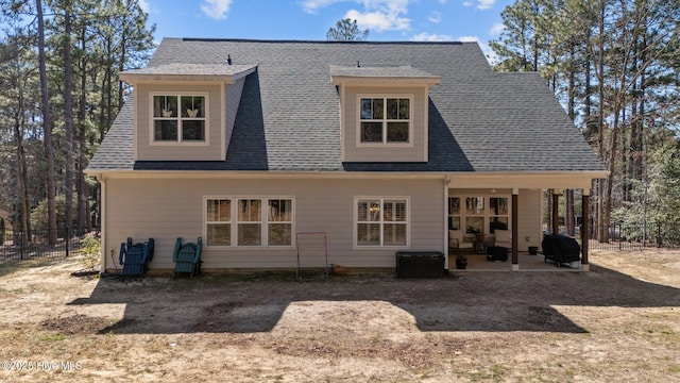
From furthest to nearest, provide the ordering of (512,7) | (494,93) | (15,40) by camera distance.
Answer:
1. (512,7)
2. (15,40)
3. (494,93)

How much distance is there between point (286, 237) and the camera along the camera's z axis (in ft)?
35.3

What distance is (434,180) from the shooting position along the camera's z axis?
35.4 feet

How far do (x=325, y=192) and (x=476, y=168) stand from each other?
160 inches

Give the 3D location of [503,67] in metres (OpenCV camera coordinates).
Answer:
(10.17, -7.72, 24.95)

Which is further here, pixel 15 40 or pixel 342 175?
pixel 15 40

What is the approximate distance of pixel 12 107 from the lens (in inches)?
765

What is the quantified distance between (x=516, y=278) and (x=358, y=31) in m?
25.9

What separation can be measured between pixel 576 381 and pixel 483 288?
15.1 ft

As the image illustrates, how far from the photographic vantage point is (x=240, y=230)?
35.1 feet

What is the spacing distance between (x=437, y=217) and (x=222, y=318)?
6196mm

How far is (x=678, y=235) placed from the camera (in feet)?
52.0

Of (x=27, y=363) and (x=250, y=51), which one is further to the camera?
(x=250, y=51)

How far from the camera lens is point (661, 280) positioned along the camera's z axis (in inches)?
411

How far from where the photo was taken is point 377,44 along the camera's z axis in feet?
51.2

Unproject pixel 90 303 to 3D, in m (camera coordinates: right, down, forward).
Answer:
(-5.00, 2.25, 8.02)

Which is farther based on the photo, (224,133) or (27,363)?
(224,133)

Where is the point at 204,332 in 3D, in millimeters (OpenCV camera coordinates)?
(-2161, 2246, 6383)

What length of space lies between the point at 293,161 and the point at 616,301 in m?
8.01

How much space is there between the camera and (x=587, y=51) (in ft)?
65.8

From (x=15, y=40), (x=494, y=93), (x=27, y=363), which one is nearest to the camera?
(x=27, y=363)

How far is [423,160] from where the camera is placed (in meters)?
10.8

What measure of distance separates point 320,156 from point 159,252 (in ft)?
16.1
